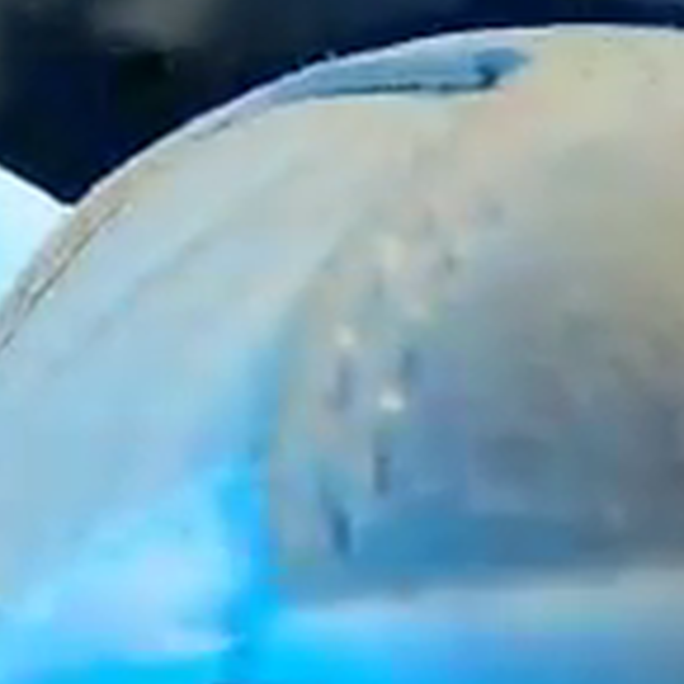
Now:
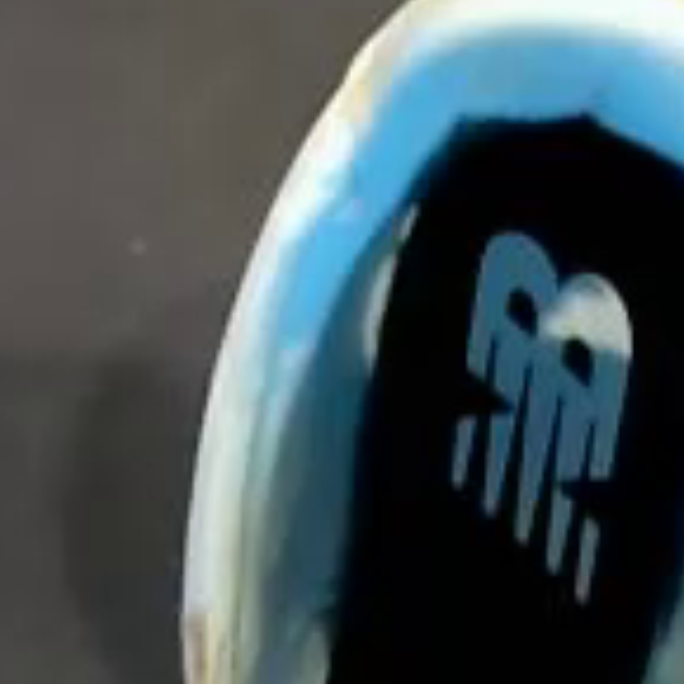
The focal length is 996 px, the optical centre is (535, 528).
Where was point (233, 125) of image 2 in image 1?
out of view
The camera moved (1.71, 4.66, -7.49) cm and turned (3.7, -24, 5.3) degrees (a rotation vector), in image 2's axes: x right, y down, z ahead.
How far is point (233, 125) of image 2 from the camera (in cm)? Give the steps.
In image 1: out of view, so can't triangulate
Depth ≈ 19.2 cm
